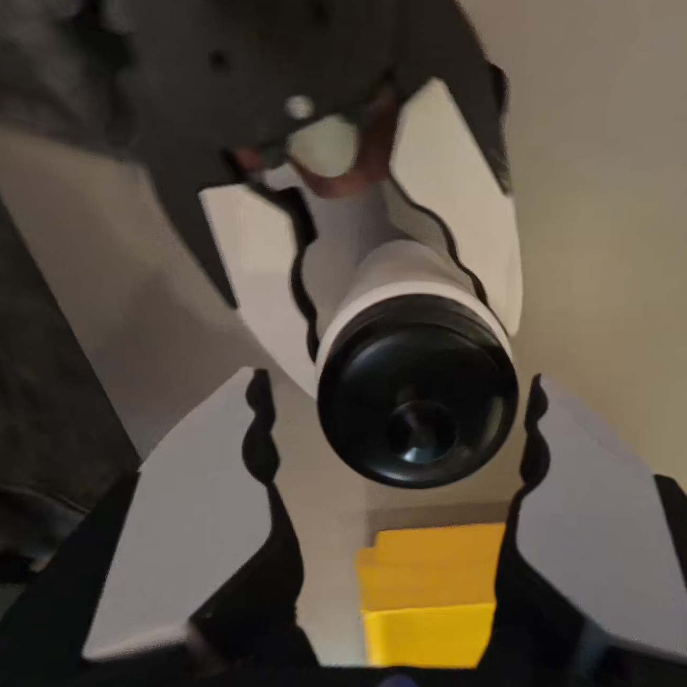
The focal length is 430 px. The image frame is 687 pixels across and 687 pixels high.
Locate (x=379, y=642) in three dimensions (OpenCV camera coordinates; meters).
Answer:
(0.037, 0.299, 0.384)

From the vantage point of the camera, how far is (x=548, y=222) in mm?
300

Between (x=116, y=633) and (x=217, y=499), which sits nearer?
(x=116, y=633)

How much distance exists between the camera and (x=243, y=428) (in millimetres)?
100

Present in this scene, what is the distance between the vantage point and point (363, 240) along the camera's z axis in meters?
0.32

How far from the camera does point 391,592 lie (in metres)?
0.32

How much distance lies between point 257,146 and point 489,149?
7.2 cm

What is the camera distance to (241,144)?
14.4cm

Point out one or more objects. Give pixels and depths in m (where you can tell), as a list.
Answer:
- bottle (405, 272)
- lid (417, 421): 0.115 m

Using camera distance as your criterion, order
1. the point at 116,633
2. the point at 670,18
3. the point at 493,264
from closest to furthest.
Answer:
the point at 116,633 < the point at 493,264 < the point at 670,18

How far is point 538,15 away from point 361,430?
11.02 inches

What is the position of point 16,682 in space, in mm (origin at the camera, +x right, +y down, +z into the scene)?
(-41, 43, 54)

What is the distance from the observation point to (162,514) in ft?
0.26

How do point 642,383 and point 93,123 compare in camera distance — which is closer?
point 93,123

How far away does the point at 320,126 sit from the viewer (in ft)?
0.53

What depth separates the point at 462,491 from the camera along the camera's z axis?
0.38 m

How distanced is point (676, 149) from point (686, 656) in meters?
0.34

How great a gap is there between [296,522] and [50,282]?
27.6 cm
